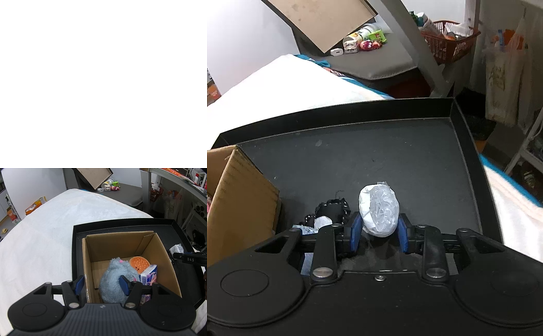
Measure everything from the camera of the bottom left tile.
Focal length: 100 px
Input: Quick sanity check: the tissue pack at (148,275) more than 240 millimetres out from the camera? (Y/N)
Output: N.
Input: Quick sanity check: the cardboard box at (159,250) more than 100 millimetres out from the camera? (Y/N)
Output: Y.
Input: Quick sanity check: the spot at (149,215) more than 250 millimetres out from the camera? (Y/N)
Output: Y.
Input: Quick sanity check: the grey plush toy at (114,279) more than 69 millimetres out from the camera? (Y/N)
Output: Y.
